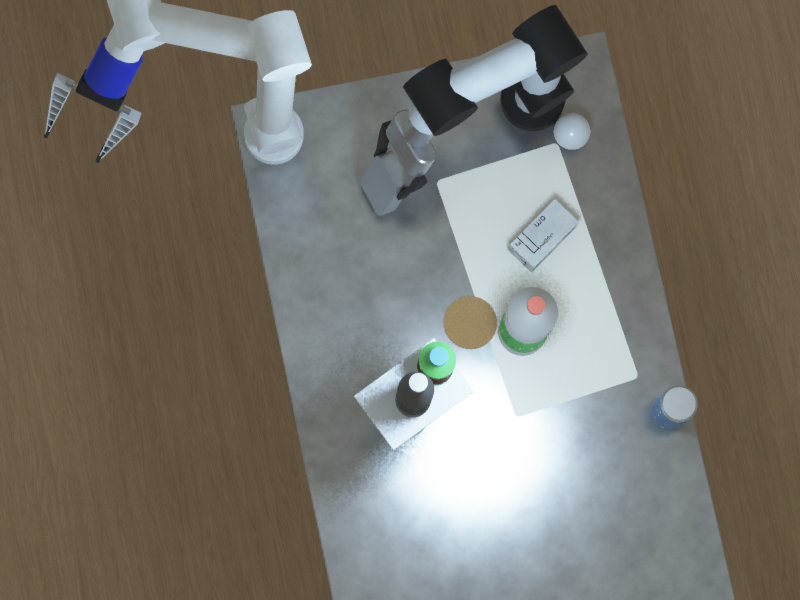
How far is the bottle at column 527, row 321 located from the coaster at column 470, row 322? A rough figure will do.

0.3 meters

the depth at the box at column 543, row 235? A rough figure will do.

4.9 meters

Need the farther of point column 114, row 42 and point column 315, row 548 from the camera.

point column 315, row 548

Roughly how far is the box at column 543, row 235 from point column 315, row 548 in the actual scene? A rough figure will do.

1.2 meters

Now determine: point column 105, row 27 or point column 369, row 179, which is farther from the camera?

point column 105, row 27

